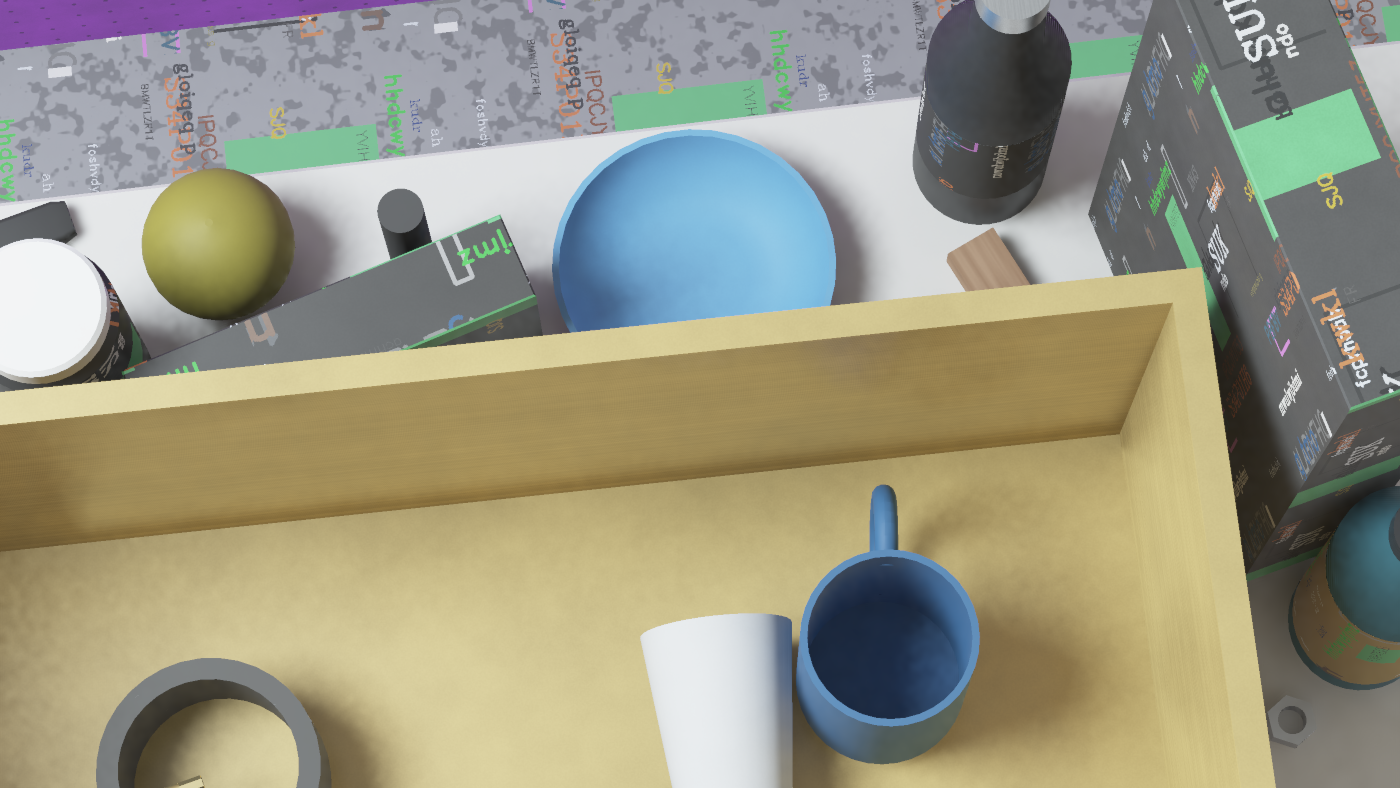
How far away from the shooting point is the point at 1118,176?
169.4 centimetres

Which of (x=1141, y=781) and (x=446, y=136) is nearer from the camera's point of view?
(x=1141, y=781)

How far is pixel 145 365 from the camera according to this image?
5.504 feet

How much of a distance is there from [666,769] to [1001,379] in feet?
0.765

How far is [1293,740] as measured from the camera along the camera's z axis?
172.0cm

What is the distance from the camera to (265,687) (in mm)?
1688

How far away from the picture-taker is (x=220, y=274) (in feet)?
5.655

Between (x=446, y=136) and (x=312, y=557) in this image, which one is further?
(x=446, y=136)

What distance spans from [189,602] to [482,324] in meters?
0.186

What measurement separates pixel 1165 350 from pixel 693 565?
0.264 m

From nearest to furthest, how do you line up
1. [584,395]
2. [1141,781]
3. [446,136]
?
[584,395] → [1141,781] → [446,136]

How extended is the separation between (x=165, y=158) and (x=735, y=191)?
811mm

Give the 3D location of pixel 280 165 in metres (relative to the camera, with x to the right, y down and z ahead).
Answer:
(-0.263, -0.143, 2.511)

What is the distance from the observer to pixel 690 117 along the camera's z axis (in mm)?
2517

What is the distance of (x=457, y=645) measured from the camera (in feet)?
5.709

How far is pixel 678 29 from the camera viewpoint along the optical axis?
8.305ft

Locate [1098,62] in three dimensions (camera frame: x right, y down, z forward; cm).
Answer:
(25.1, -20.9, 252.4)
